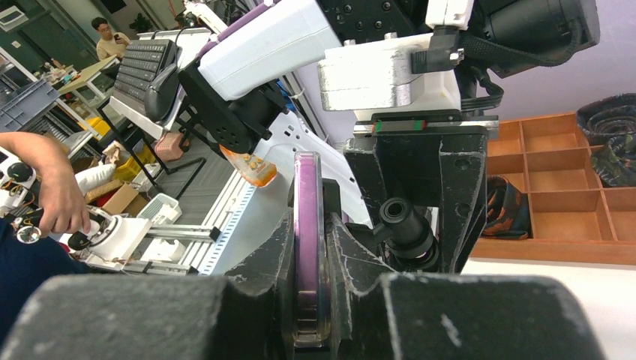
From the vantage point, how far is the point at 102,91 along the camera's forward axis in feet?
12.45

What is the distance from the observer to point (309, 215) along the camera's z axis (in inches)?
4.66

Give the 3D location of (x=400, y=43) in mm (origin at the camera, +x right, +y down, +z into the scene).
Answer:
(34, -56, 131)

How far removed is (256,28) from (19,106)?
3354 millimetres

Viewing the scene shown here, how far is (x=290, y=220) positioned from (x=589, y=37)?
193 millimetres

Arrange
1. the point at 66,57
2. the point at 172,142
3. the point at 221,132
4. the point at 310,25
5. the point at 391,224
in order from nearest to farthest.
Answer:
the point at 391,224 → the point at 310,25 → the point at 221,132 → the point at 172,142 → the point at 66,57

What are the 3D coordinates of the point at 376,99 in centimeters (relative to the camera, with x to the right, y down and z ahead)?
(2.6, -3.5, 13.8)

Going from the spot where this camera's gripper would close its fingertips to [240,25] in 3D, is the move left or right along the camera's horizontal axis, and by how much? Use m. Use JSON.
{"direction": "left", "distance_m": 0.073}

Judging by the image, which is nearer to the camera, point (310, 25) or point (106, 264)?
point (310, 25)

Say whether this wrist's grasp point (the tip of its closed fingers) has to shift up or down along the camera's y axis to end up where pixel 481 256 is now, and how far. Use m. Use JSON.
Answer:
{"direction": "down", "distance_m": 0.099}

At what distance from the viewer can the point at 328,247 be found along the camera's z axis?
0.354ft

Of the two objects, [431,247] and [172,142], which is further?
[172,142]

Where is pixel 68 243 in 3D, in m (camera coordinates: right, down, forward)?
(-0.620, 0.156, 0.803)

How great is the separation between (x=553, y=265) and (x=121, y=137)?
8.910 feet

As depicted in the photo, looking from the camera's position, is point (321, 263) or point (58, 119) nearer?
point (321, 263)

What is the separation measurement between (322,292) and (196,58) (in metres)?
0.32

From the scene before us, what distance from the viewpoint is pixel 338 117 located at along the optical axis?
797 mm

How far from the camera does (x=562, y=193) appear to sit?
0.47m

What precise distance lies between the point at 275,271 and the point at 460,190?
132mm

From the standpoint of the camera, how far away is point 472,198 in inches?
6.96

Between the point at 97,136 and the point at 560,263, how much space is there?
12.009 feet

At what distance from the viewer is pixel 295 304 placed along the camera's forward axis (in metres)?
0.10

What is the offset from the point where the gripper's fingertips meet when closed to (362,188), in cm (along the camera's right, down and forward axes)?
(3.1, -1.2, 5.8)

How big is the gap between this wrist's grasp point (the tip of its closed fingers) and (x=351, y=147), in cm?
6.0

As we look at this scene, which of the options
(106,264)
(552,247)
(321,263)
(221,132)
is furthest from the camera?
(106,264)

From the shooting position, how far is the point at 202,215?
7.422ft

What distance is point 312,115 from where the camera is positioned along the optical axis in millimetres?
788
